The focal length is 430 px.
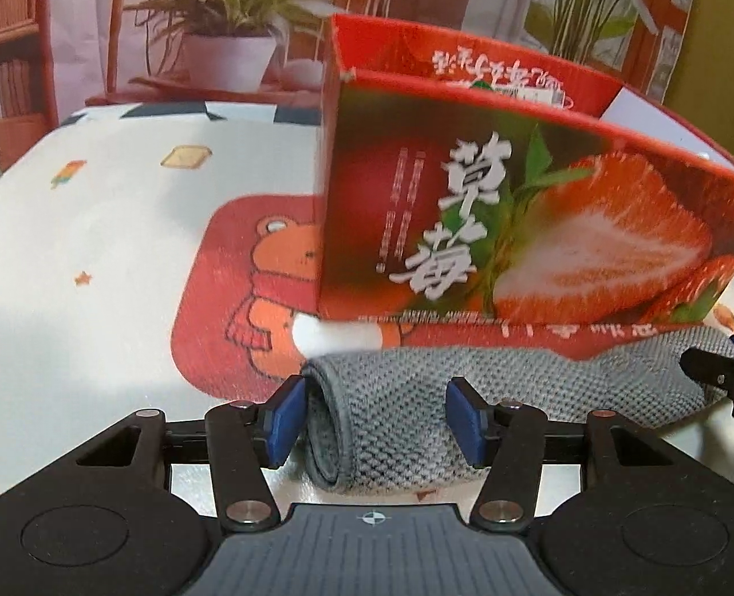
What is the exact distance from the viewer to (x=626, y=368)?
0.199 meters

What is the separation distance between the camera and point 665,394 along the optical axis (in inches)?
7.46

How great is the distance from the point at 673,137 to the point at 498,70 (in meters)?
0.173

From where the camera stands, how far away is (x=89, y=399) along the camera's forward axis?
0.168m

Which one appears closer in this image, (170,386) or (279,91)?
(170,386)

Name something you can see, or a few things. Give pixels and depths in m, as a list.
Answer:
- red strawberry box (525,218): 0.188 m
- grey knitted cloth (497,390): 0.176 m
- white tablecloth (67,241): 0.244 m

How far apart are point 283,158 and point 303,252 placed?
13.6 centimetres

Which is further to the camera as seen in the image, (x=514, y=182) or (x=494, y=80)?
(x=494, y=80)

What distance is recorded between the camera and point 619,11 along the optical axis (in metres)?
0.475

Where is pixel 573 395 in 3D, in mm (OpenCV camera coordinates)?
(96, 46, 180)

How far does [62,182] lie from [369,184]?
11.97 inches

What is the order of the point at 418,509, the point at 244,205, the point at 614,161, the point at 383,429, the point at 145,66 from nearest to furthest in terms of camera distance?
1. the point at 418,509
2. the point at 383,429
3. the point at 614,161
4. the point at 244,205
5. the point at 145,66

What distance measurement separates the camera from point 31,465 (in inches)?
5.36

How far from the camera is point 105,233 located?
0.256 metres

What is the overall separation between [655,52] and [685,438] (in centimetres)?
66.4

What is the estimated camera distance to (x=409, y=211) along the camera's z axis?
181 mm

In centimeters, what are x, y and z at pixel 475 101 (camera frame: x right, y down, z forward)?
(4.1, -7.5, 14.8)

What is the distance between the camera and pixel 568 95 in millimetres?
356
